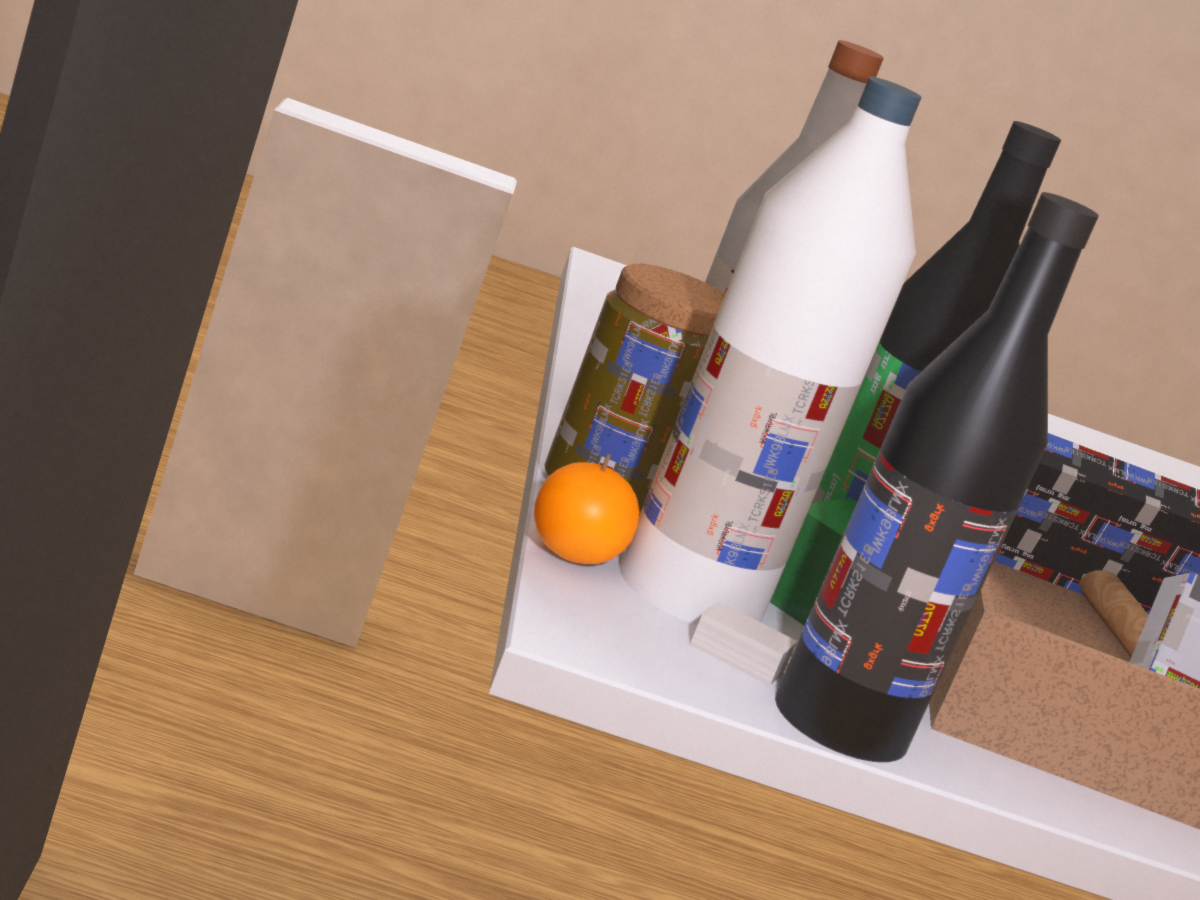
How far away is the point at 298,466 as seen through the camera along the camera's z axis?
8.579ft

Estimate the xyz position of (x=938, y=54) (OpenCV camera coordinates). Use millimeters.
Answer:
(709, -829, 4453)

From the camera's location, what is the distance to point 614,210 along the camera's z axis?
455.1 centimetres

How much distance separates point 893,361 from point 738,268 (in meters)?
0.155

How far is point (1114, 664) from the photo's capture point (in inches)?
45.16

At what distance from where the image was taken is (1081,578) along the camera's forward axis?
4.749ft

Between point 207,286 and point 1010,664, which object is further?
point 207,286

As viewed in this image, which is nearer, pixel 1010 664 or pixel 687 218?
pixel 1010 664

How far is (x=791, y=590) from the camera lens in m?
1.247

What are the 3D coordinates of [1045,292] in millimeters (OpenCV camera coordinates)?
(218, -77, 1039)

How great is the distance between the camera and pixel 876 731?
1.099 m

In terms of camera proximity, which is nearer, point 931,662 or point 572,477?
point 931,662

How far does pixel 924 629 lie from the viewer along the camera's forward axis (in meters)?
1.078

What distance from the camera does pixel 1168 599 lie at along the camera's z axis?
1217 mm

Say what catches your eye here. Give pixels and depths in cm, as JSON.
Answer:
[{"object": "bottle", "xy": [935, 511], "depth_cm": 105.6}]

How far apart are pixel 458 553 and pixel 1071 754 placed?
1972mm

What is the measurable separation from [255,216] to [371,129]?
0.172 meters

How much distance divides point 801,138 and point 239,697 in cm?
138.1
